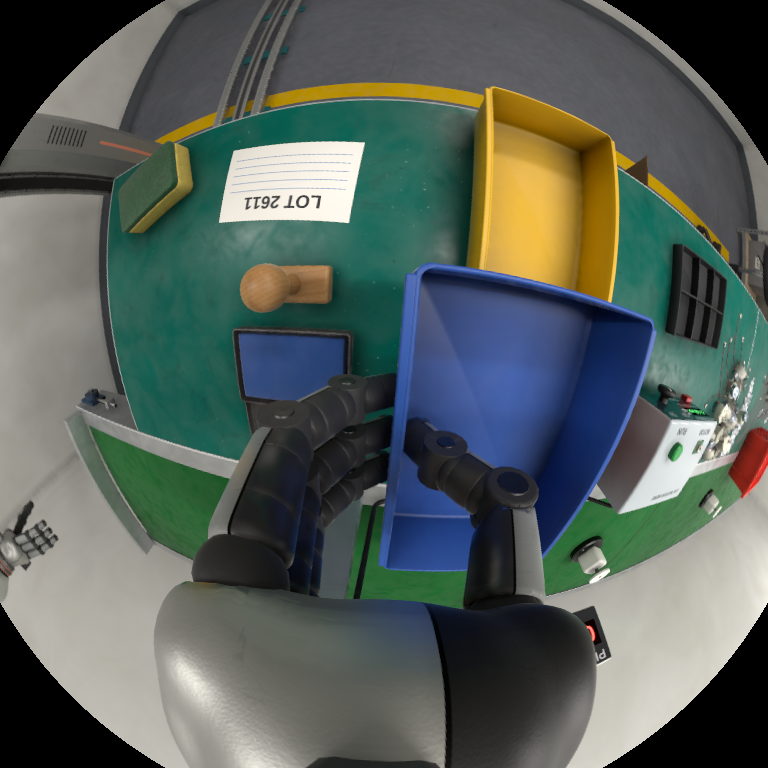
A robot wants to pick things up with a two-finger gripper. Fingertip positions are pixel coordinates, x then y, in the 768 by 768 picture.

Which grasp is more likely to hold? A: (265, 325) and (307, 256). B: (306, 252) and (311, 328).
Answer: A

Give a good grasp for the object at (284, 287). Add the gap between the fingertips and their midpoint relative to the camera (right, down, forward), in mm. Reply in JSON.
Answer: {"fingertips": [[273, 249], [281, 322]], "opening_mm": 51, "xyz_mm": [-72, -66, 161]}

